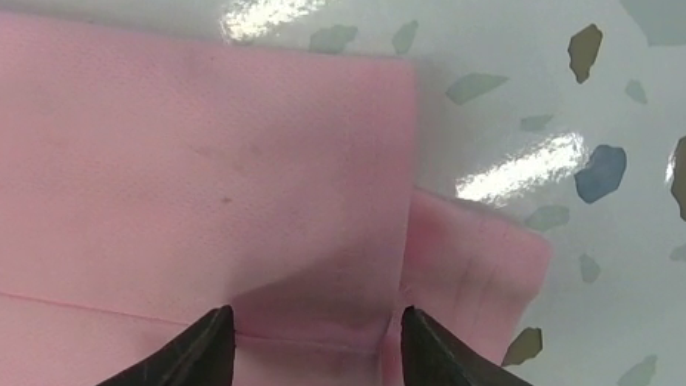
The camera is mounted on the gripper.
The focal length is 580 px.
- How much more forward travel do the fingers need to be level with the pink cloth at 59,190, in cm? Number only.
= 2.2
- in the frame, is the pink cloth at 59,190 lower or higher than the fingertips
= higher
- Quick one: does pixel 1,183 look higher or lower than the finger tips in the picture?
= higher
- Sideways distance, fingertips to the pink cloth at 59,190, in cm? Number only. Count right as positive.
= -6.3
